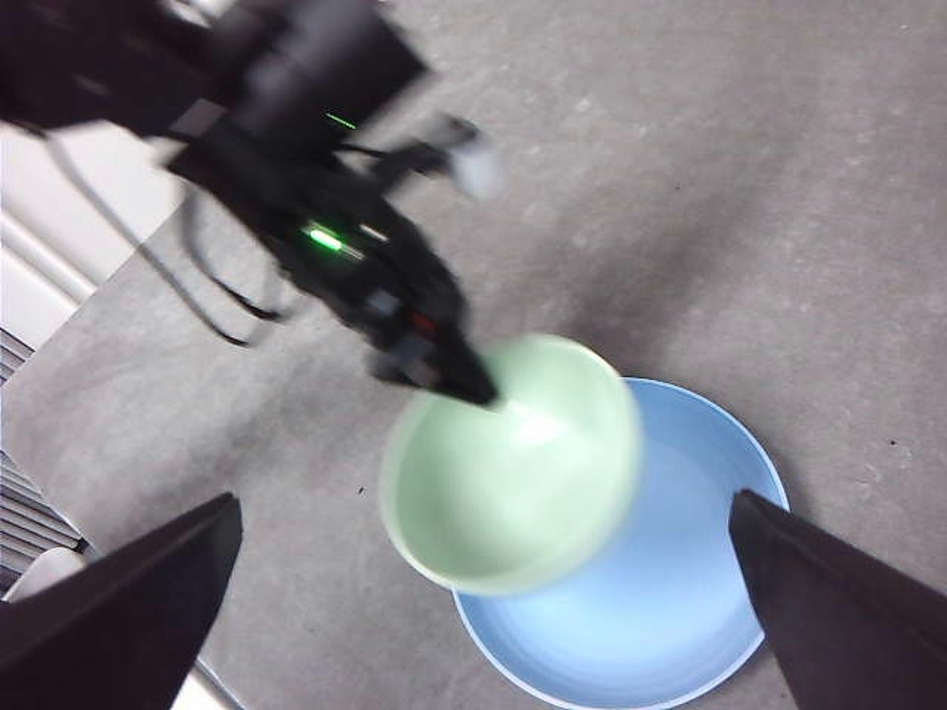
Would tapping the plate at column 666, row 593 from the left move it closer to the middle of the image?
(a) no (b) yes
(a) no
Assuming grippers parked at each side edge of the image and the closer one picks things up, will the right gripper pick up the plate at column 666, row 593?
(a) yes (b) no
(a) yes
